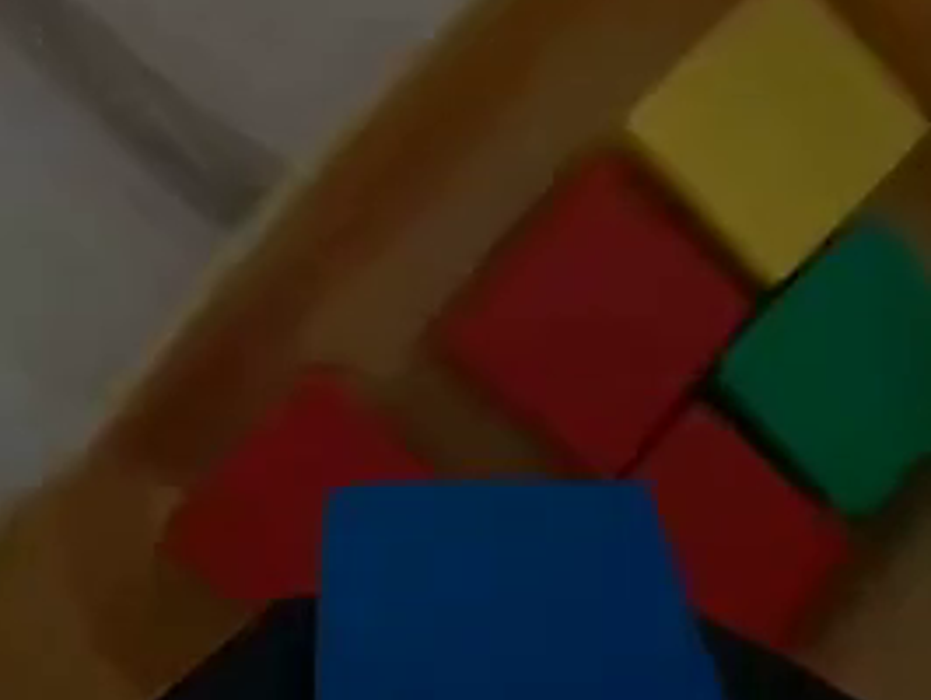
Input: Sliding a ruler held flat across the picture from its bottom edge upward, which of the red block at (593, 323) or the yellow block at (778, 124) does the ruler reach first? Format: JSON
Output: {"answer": "the red block"}
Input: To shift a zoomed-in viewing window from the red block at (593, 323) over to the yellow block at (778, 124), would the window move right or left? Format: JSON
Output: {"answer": "right"}
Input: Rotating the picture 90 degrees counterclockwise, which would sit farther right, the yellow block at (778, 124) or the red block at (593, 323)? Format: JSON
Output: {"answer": "the red block"}
